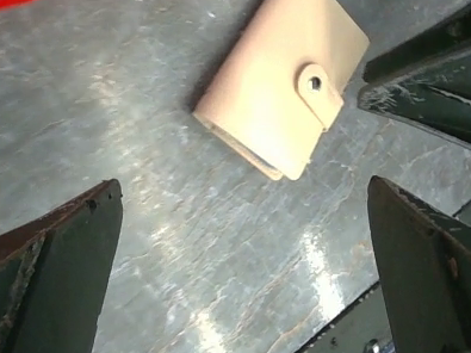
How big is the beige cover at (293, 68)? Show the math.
Physical size ≈ 10.8 cm
Edge pixels: (239, 153), (336, 3)
Apparent size = √((336 - 239)² + (153 - 3)²) = 179 px
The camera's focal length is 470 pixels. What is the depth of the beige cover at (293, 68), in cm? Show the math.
Distance = focal length × physical size / apparent size = 470 × 10.8 / 179 = 28.4 cm
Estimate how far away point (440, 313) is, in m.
0.091
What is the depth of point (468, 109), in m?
0.249
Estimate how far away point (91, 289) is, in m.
0.118
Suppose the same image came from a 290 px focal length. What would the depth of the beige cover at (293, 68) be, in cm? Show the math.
Distance = focal length × physical size / apparent size = 290 × 10.8 / 179 = 17.5 cm
